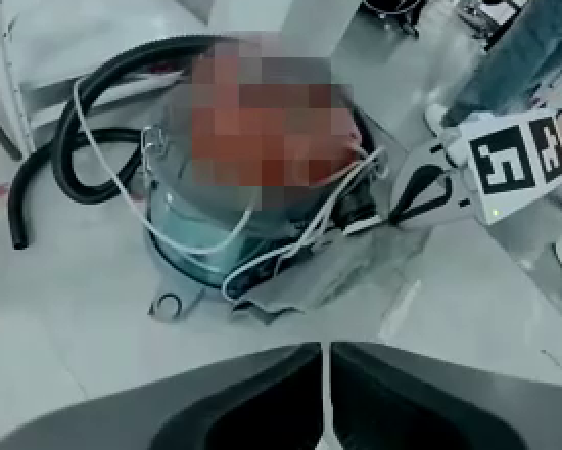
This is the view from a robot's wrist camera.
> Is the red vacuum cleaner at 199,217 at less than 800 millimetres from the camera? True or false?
True.
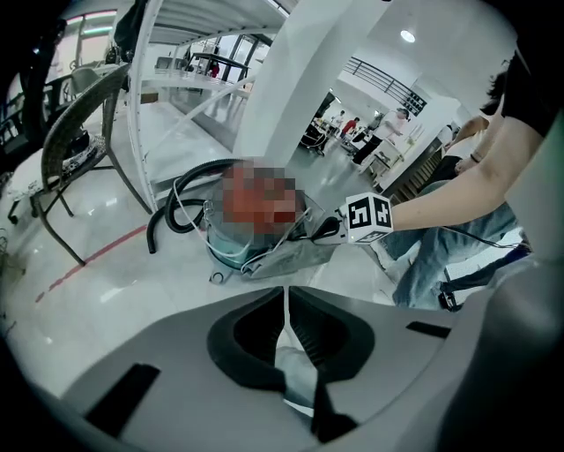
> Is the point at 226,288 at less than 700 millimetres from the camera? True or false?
True.
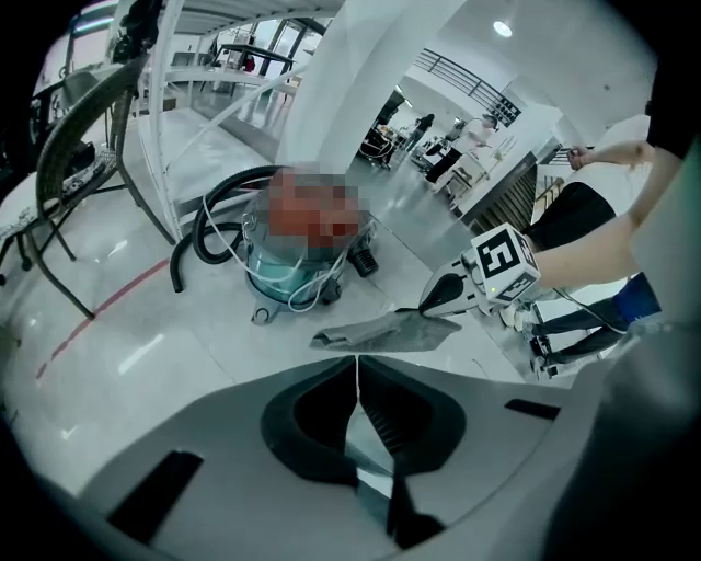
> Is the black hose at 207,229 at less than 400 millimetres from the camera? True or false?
False.
